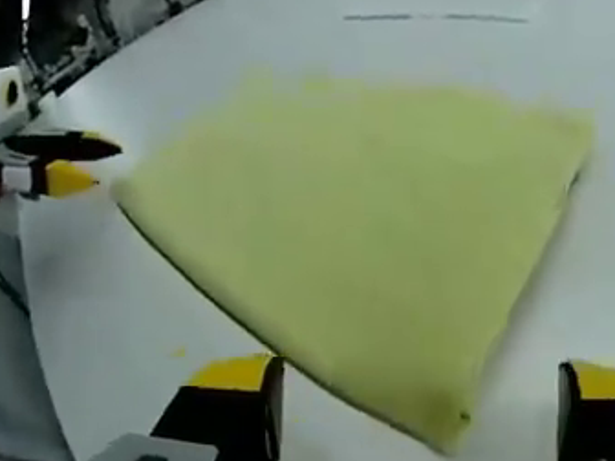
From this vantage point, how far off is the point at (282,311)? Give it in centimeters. 19.9 centimeters.
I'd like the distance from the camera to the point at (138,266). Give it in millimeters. About 282 millimeters from the camera.
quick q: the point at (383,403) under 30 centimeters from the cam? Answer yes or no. yes
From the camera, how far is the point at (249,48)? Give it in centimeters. It's 60.0 centimeters away.
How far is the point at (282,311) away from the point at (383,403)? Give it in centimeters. My estimate is 7.3 centimeters.
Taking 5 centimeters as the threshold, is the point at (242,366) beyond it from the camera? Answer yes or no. yes
